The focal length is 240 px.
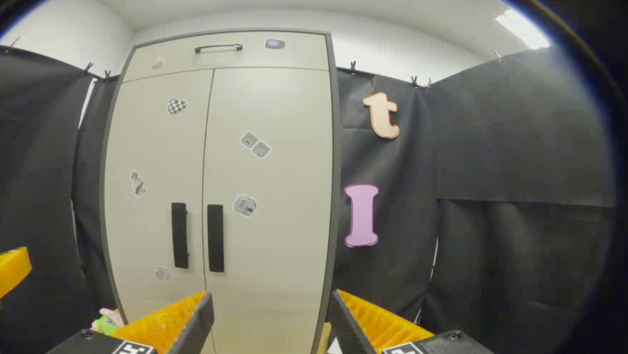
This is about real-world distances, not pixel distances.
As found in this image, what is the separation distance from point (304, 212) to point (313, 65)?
37.9 centimetres

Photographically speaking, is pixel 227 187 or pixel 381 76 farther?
pixel 381 76

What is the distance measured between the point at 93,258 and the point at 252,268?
0.90 meters

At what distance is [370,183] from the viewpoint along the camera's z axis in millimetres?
1072

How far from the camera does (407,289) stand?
1075 mm

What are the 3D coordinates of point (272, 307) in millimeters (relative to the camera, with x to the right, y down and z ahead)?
(-81, 322, 421)

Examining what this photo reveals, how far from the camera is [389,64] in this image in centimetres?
119.8

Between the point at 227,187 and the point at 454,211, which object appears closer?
the point at 227,187

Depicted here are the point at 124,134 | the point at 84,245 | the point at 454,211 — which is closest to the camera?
the point at 124,134

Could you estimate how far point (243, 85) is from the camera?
0.44 metres

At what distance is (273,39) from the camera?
1.573ft

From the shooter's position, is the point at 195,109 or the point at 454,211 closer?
the point at 195,109

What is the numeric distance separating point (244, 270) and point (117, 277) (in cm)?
32.6

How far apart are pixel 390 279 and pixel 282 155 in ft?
3.31

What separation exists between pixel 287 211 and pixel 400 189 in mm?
833

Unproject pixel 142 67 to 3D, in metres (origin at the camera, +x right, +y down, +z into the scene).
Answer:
(-0.402, -0.340, 0.399)

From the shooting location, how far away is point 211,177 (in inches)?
16.25

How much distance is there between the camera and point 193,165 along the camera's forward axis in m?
0.41

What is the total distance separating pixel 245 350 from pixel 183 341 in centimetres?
53.9

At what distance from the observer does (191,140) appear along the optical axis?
412 millimetres

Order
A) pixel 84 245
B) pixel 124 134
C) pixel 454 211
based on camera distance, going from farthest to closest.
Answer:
pixel 454 211
pixel 84 245
pixel 124 134

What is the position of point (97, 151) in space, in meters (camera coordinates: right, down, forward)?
(-0.941, -0.183, 0.686)

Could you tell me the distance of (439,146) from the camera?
112.8cm
